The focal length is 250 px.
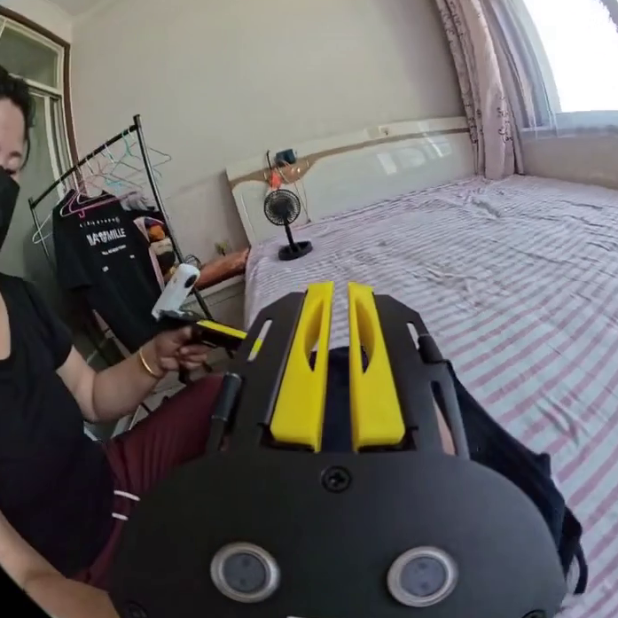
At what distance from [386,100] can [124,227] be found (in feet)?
6.962

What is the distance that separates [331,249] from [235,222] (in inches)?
40.05

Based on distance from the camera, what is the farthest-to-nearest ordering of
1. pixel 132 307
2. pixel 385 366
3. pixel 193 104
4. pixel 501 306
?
pixel 193 104 → pixel 132 307 → pixel 501 306 → pixel 385 366

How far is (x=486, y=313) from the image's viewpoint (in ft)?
1.496

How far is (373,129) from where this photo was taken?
159.4cm

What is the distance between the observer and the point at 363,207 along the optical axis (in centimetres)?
177.7

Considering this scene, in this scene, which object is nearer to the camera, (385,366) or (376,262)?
(385,366)

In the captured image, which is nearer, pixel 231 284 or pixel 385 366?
pixel 385 366

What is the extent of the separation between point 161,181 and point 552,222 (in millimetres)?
2484

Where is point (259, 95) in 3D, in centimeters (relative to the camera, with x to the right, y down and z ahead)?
(-42.8, -158.5, 143.1)

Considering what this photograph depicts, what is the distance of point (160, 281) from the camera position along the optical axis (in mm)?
1395

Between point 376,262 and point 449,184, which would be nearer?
point 376,262

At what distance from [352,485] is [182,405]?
1.963 ft

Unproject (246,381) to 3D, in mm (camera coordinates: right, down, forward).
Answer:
(-20, 23, 76)

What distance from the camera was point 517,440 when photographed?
0.221 m

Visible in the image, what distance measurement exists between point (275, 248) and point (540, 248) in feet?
4.417

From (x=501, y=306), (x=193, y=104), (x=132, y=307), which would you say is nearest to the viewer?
(x=501, y=306)

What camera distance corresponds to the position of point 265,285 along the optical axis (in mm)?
1031

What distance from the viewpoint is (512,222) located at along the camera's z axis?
2.684 feet

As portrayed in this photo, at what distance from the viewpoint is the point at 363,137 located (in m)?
1.613

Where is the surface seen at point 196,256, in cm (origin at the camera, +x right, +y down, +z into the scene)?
(-93.1, -41.0, 190.8)

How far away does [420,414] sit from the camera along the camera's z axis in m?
0.063

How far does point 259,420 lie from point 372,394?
0.034 m
